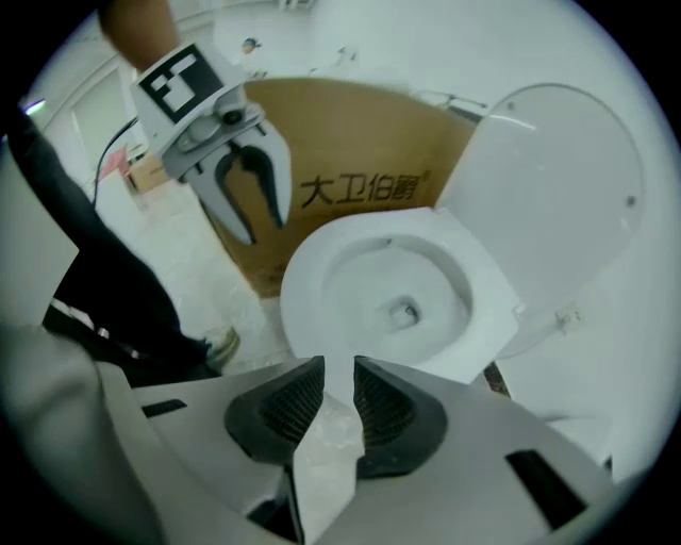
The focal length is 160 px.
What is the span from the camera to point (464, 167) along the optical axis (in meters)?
0.282

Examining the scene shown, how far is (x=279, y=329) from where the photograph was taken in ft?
1.898

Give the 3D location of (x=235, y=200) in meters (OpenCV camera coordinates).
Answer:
(-0.226, -0.158, 0.292)

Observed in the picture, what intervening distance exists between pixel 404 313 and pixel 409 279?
0.146m

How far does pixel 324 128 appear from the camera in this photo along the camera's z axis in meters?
0.244

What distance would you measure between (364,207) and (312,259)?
0.839 feet

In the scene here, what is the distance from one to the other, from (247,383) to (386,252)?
1.240 ft

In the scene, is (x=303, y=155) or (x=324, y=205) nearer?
(x=303, y=155)

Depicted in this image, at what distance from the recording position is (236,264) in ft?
1.403

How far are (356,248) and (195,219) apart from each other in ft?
3.947

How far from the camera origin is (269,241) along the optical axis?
0.417m

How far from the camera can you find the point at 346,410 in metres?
0.452

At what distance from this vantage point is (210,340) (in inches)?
18.46

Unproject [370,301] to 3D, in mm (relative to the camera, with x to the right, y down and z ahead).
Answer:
(80, 74, 418)

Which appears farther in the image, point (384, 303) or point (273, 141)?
point (384, 303)

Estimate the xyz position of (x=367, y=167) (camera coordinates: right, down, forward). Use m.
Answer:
(0.066, -0.258, 0.345)

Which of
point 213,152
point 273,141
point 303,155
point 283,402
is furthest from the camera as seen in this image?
point 303,155

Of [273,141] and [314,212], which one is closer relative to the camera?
[273,141]

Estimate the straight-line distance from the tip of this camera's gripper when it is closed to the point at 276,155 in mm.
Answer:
191

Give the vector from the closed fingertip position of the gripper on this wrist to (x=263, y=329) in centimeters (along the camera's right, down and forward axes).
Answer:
(-29.4, 16.4, 46.6)

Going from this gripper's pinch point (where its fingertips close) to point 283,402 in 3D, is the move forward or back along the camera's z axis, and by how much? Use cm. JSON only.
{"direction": "back", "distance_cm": 4.3}

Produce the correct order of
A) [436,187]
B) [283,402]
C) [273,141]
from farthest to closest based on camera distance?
1. [436,187]
2. [273,141]
3. [283,402]

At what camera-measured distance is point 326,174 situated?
0.327m

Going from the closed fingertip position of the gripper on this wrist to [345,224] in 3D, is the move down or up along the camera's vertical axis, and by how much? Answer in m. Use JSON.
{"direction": "up", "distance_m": 0.159}

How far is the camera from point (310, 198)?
1.191 feet

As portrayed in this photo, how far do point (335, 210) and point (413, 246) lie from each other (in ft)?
0.735

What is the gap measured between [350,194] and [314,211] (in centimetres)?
10.4
